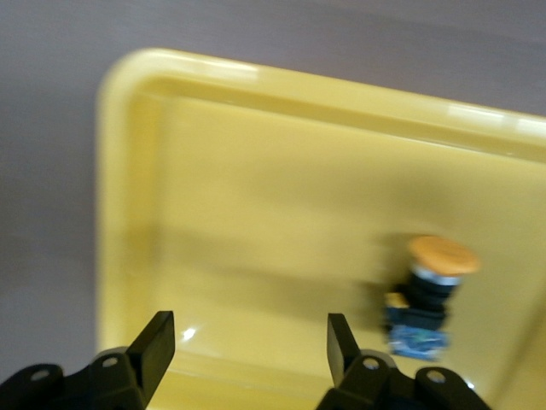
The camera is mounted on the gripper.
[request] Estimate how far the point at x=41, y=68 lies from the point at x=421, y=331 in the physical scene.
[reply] 29.5 centimeters
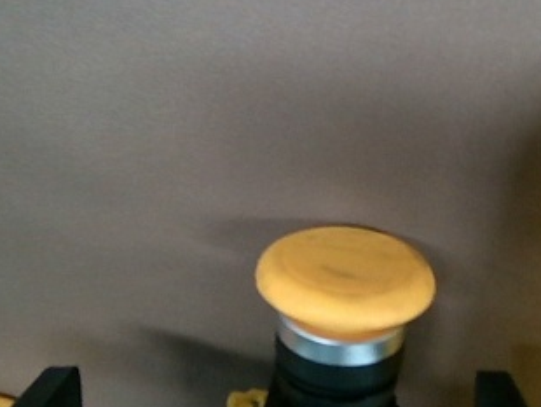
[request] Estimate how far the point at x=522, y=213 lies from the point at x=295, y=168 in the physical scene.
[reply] 5.5 centimeters
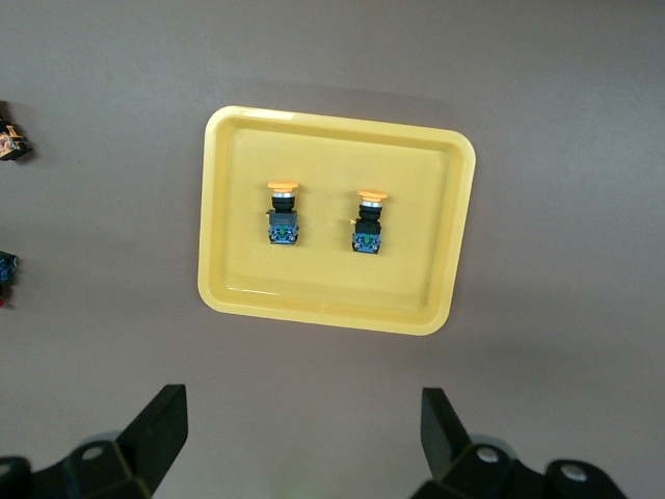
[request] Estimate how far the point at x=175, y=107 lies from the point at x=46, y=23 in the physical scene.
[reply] 18.4 centimeters
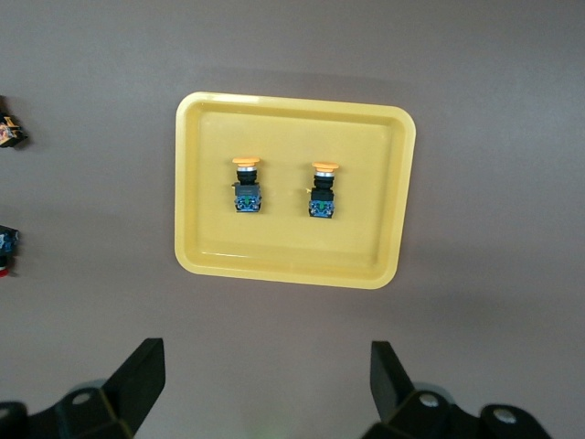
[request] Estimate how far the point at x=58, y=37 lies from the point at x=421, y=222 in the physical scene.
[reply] 59.6 centimeters
